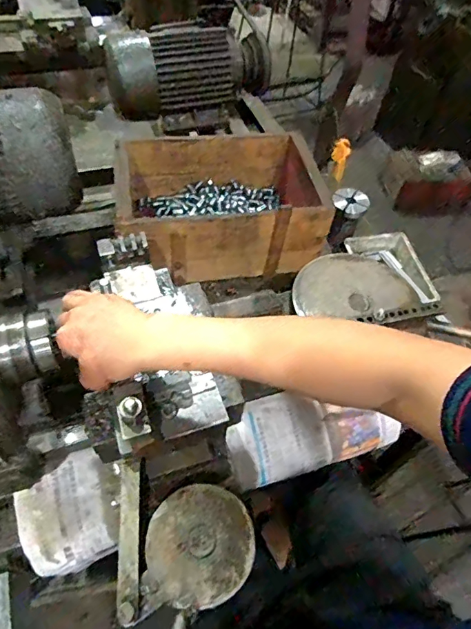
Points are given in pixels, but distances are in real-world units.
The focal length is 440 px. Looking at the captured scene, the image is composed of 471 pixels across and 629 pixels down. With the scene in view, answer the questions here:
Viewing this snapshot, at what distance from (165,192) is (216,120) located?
265 mm

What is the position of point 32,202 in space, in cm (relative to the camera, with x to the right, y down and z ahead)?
(-30.3, -16.8, 64.9)

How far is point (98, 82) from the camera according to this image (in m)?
1.153

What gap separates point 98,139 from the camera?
1084 mm

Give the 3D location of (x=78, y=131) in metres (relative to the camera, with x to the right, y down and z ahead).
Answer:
(-0.398, -0.464, 1.098)

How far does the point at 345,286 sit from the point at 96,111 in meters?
0.922

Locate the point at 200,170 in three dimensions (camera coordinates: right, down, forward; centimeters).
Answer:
(-7.0, -28.7, 86.9)

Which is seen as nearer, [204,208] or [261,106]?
[204,208]

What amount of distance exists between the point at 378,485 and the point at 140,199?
2.221ft

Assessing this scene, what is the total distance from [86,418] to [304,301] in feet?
1.069

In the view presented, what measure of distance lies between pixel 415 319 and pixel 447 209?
2.057 meters

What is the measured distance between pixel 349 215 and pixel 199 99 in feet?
1.470

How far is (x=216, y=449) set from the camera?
19.23 inches

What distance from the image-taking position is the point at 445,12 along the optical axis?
2028 millimetres

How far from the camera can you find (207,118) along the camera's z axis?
1022 millimetres

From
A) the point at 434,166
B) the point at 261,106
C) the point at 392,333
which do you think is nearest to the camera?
the point at 392,333

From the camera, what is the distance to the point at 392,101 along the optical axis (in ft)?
8.221

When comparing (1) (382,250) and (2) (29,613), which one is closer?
(1) (382,250)

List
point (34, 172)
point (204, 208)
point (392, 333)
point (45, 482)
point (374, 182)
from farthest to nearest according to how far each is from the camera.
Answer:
point (374, 182)
point (204, 208)
point (34, 172)
point (45, 482)
point (392, 333)

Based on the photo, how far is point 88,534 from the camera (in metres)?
0.576

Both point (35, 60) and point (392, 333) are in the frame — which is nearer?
point (392, 333)

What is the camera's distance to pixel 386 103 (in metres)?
2.528

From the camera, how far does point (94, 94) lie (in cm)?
117.0
